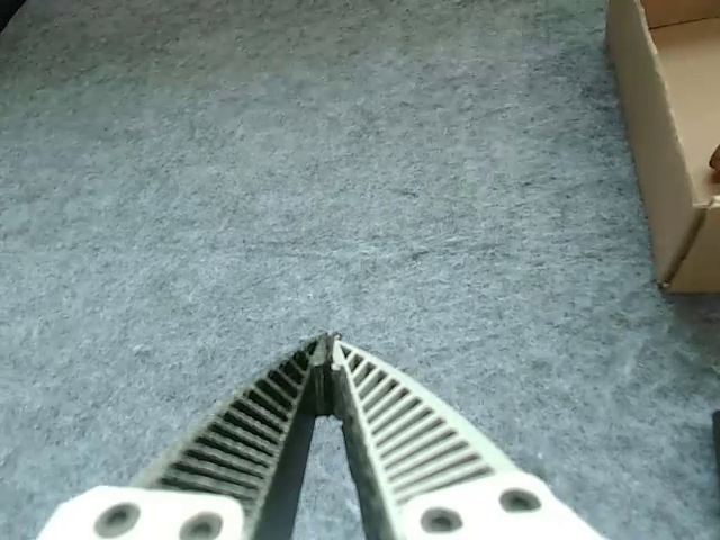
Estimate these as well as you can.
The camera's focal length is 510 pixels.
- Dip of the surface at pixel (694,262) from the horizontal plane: 89°
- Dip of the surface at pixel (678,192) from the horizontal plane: 90°
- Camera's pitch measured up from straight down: 35°
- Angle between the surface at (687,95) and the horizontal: 1°
